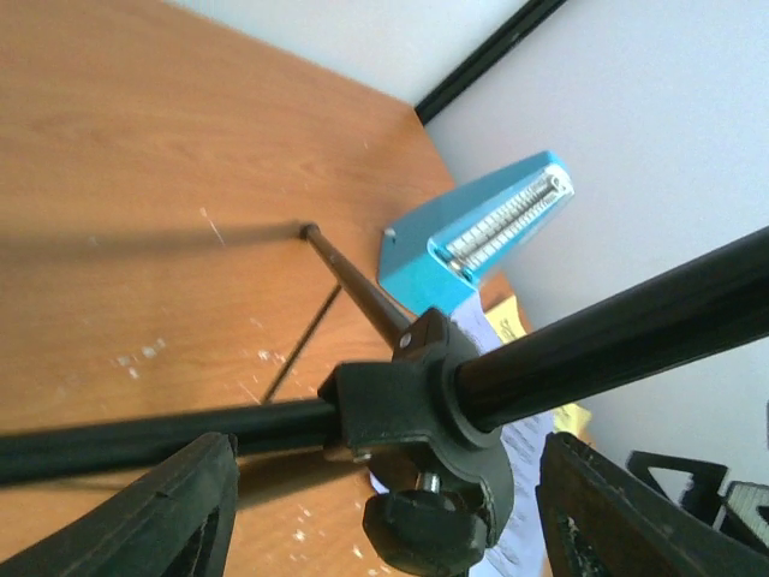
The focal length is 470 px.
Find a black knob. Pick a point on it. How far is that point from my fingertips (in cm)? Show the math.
Where the fingertips would meet: at (387, 462), depth ≈ 9.5 cm
Black knob: at (417, 531), depth ≈ 9.9 cm
Ahead = object depth − fingertip depth = 9.9 − 9.5 = 0.4 cm
Right of the fingertips ≈ 0.6 cm
Down from the fingertips ≈ 1.6 cm
Total distance = √(ahead² + right² + down²) = √(0.4² + 0.6² + 1.6²) = 1.8 cm
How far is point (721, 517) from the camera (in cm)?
33.2
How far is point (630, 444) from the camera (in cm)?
67.6
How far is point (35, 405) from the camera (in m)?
0.232
